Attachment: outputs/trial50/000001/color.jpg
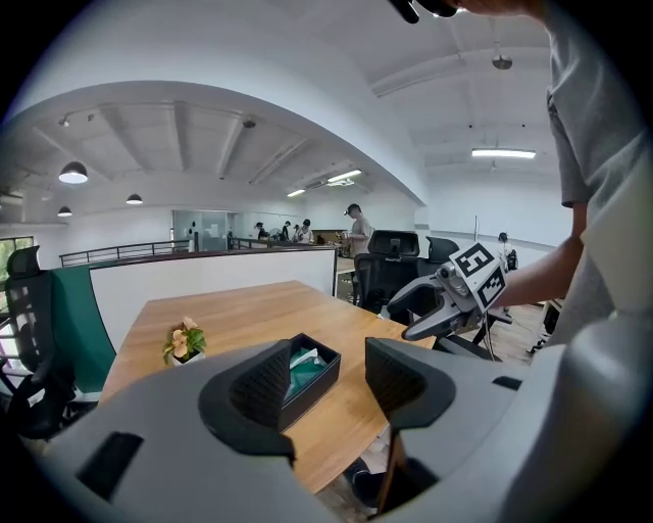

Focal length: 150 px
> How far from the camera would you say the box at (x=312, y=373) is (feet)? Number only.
0.9
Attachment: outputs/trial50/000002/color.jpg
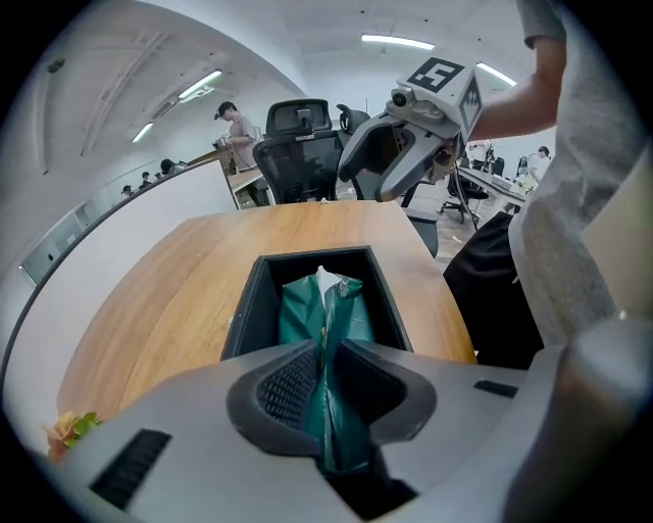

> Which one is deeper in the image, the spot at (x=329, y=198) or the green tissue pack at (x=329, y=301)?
spot at (x=329, y=198)
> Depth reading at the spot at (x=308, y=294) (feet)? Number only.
0.5
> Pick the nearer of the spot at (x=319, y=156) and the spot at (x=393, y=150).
spot at (x=393, y=150)
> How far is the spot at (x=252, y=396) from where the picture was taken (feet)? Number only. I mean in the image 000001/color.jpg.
0.2
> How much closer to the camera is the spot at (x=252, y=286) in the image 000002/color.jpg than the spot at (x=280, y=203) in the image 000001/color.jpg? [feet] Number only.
17.1
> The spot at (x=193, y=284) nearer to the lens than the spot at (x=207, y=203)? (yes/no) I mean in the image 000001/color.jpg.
yes
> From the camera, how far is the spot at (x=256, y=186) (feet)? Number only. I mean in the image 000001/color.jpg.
17.1
